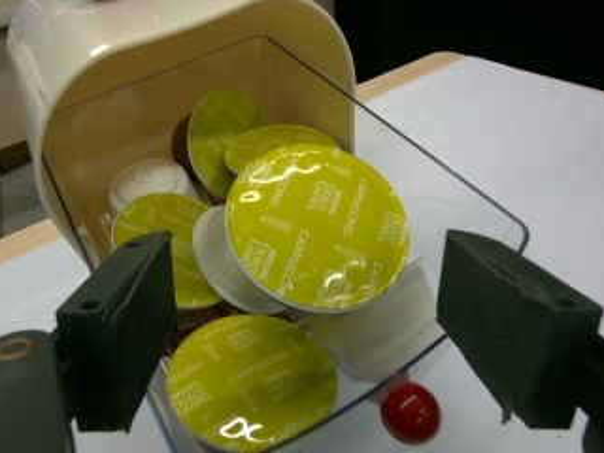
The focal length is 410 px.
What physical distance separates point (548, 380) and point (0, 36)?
64.10 inches

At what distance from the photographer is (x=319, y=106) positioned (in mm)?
194

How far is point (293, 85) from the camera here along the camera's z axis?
20.0cm

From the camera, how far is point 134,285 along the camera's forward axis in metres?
0.075

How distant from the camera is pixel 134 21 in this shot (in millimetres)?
129

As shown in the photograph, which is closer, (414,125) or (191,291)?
(191,291)

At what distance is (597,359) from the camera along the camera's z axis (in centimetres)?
6.8

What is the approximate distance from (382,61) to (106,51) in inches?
59.67

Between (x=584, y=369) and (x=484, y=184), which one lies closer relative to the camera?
(x=584, y=369)

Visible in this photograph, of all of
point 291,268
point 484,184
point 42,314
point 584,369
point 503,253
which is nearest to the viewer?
point 584,369

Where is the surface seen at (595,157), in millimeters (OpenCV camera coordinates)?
(265, -62, 386)

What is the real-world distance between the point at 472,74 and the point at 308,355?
521mm

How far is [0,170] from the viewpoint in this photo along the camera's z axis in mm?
1939

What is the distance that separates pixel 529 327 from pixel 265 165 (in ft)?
0.264

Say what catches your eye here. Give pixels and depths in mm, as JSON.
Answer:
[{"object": "small red knob", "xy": [410, 414], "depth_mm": 117}]

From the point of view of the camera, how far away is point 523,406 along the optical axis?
73mm

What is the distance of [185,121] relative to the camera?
194mm

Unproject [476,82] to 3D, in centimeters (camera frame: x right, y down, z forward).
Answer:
(21.8, -18.1, 52.6)
